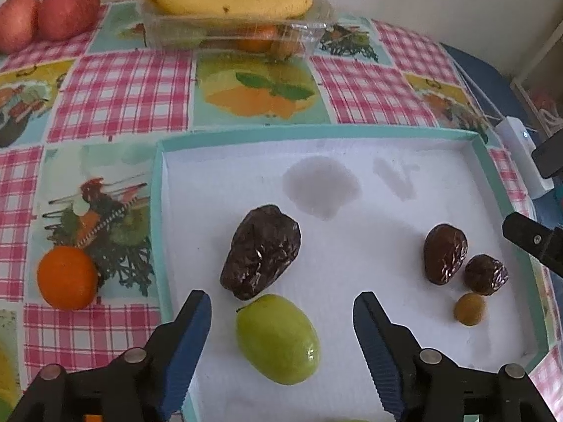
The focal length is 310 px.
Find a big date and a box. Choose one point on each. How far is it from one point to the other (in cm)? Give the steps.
Big date: pixel (262, 251), depth ~ 16.5 cm
Box: pixel (235, 32), depth ~ 23.4 cm
Difference in the image plane ~ 18.5 cm
Depth difference = 23.4 - 16.5 = 6.9 cm
Straight-line distance = sqrt(difference in the image plane**2 + depth difference**2) = sqrt(18.5**2 + 6.9**2) = 19.7 cm
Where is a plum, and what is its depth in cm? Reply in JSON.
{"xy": [277, 338], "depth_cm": 14.2}
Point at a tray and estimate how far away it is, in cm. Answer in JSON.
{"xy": [447, 185], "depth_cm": 25.5}
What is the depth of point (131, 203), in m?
0.193
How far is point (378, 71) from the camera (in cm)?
32.3
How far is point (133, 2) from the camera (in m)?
0.297
